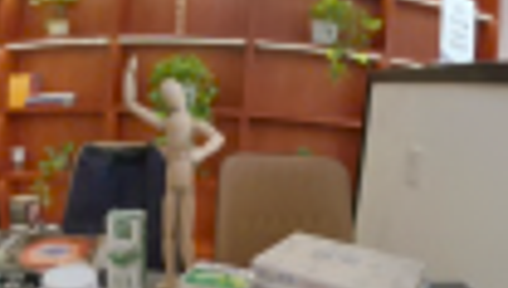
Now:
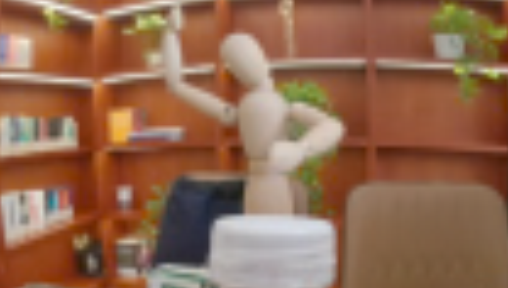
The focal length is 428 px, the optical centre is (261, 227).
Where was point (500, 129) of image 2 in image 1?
[360, 108]
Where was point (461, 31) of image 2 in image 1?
[338, 21]
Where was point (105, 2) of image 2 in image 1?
out of view
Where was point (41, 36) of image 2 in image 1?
out of view
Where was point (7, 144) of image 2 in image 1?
out of view
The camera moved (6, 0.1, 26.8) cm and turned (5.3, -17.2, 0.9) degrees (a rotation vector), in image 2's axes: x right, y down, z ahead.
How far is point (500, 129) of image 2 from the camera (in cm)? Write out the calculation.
In image 1: (360, 108)
Lens distortion: too large to triangulate
Depth by eye ~ 204.8 cm
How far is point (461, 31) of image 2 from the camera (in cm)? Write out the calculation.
In image 1: (338, 21)
Lens distortion: too large to triangulate
Depth by eye ~ 181.3 cm
